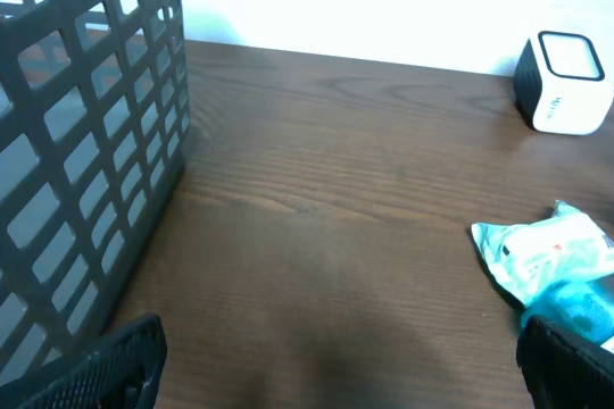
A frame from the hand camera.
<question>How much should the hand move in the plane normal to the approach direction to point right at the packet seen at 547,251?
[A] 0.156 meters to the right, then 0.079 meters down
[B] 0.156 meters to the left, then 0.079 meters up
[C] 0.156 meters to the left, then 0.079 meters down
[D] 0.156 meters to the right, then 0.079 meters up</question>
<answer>A</answer>
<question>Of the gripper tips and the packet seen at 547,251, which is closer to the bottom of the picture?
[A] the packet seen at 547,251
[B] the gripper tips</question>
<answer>B</answer>
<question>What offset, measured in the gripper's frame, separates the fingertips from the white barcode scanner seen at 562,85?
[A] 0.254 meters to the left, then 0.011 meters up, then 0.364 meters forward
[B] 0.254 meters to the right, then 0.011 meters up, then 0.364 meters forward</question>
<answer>B</answer>
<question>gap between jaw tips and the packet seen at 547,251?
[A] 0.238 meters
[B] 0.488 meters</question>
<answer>A</answer>
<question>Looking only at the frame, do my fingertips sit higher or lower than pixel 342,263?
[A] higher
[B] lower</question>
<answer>B</answer>
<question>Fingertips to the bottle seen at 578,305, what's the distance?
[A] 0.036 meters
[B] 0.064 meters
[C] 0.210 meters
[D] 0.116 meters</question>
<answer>C</answer>
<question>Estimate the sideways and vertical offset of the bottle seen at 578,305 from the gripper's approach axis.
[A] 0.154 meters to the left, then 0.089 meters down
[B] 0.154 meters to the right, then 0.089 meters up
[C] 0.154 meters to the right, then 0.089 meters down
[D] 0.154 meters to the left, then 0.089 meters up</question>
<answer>C</answer>
